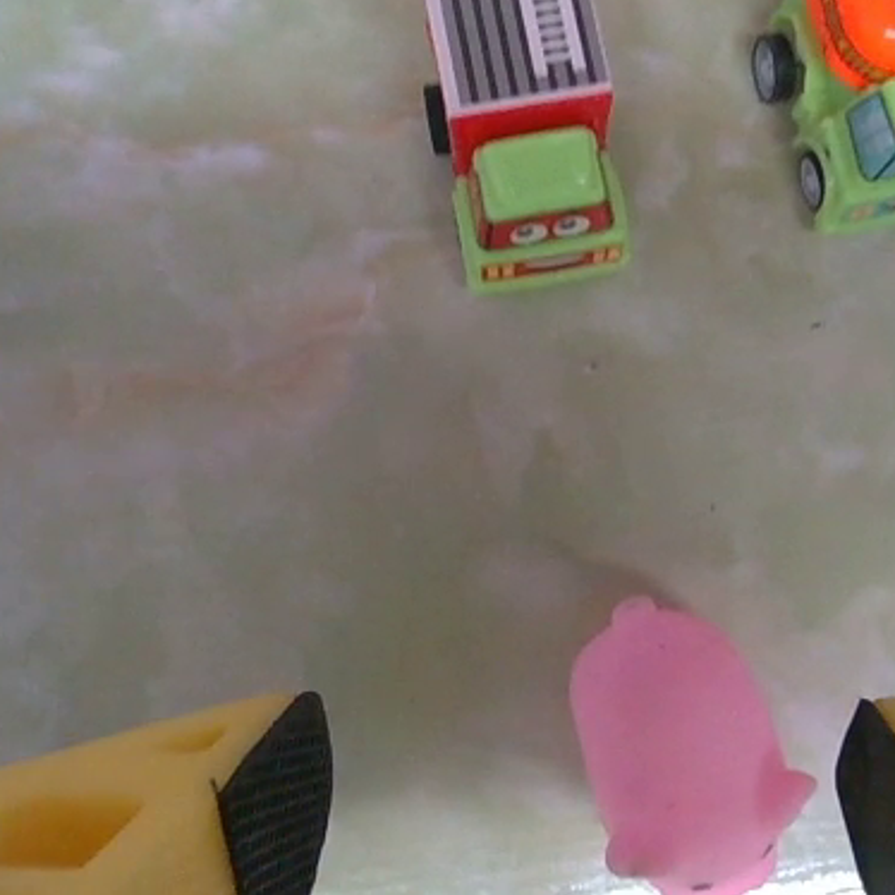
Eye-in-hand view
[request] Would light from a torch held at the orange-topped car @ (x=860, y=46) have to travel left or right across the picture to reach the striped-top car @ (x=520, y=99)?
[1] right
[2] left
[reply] 2
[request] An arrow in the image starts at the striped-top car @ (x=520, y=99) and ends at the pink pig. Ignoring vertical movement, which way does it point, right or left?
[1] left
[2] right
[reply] 2
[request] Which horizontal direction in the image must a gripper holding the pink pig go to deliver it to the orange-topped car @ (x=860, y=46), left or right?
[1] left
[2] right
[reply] 2
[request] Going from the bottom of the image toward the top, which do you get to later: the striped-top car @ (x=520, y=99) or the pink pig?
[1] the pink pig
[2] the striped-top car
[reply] 2
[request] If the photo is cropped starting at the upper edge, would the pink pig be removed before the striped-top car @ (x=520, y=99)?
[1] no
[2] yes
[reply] 1
